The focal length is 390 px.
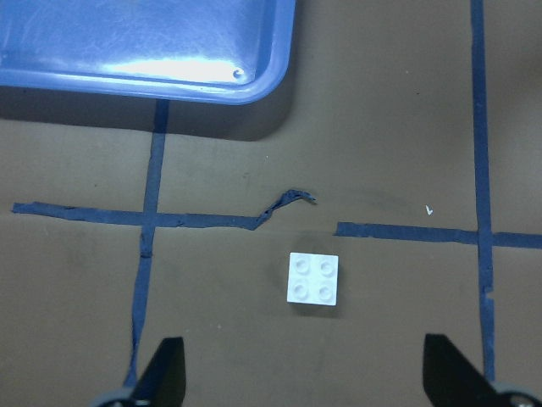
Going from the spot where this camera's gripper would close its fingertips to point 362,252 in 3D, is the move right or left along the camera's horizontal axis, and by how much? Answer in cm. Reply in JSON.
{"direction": "right", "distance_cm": 5.1}

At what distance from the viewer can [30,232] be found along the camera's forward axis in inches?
11.23

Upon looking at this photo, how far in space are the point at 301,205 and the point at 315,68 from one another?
107 millimetres

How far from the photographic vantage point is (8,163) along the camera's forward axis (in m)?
0.294

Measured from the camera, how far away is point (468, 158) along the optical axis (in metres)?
0.289

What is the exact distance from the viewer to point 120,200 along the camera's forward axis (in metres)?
0.288

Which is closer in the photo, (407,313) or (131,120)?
(407,313)

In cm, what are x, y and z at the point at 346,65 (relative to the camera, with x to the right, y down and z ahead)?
(5.7, -10.6, 30.2)

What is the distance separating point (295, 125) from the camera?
0.295m

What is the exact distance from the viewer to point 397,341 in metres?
0.268

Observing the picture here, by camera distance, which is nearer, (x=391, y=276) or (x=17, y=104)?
(x=391, y=276)

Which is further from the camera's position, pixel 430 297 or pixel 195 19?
pixel 195 19

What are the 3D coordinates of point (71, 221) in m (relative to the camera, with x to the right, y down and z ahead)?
(-0.146, 0.013, 0.286)

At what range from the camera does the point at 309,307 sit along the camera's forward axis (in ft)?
0.896

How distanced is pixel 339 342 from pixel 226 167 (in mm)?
147

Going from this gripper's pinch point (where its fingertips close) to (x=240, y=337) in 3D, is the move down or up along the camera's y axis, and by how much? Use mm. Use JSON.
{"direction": "down", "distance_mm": 35}

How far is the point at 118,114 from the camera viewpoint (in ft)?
0.980

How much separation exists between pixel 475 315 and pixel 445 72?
7.07 inches

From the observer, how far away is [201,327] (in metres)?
0.272

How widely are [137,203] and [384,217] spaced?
0.179 metres

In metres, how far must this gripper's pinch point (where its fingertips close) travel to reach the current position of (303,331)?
0.115

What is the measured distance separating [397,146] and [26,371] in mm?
306

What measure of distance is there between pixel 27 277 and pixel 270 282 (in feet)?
0.569

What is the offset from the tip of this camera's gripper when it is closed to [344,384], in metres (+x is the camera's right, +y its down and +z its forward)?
(0.036, 0.064, 0.104)

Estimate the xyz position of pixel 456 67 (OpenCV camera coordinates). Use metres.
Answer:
(0.141, -0.104, 0.300)
